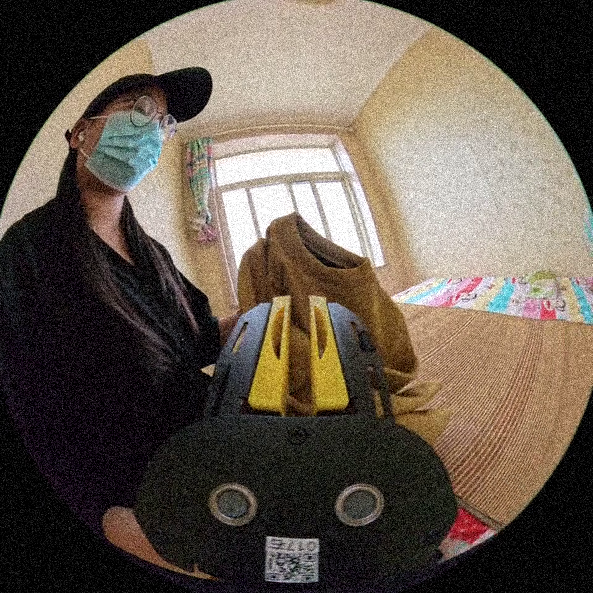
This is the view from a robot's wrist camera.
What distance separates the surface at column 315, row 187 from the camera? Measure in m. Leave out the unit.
2.29

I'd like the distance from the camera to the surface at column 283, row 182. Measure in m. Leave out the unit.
2.22

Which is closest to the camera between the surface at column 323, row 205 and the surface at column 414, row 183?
surface at column 414, row 183

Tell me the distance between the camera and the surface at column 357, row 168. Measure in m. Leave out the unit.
2.00

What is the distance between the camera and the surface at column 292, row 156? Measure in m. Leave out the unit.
2.23

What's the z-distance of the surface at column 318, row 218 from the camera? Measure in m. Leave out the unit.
2.33

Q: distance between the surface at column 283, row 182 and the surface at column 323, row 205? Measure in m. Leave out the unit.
0.70

